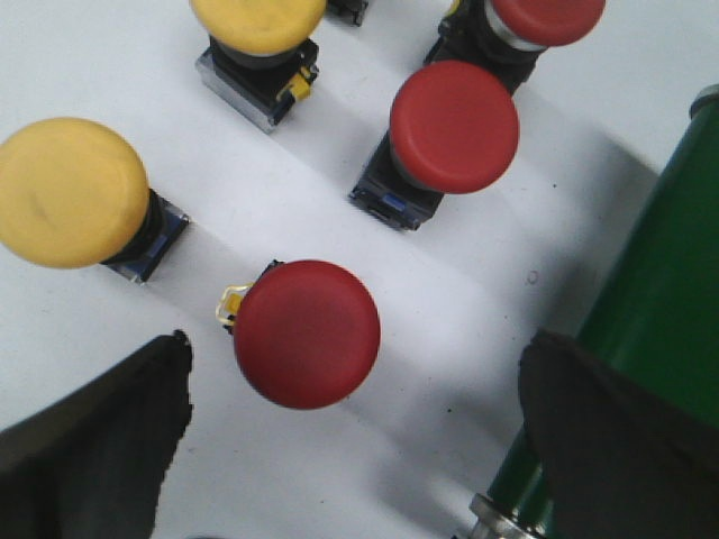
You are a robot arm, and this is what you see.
Query: To help someone find the red button near x=306, y=331, should I tell them to look right of the yellow domed button near x=73, y=179 in the image?
Result: yes
Query: If this photo were printed and then turned round through a half circle, which side would the yellow domed button near x=73, y=179 be on, left or right?
Result: right
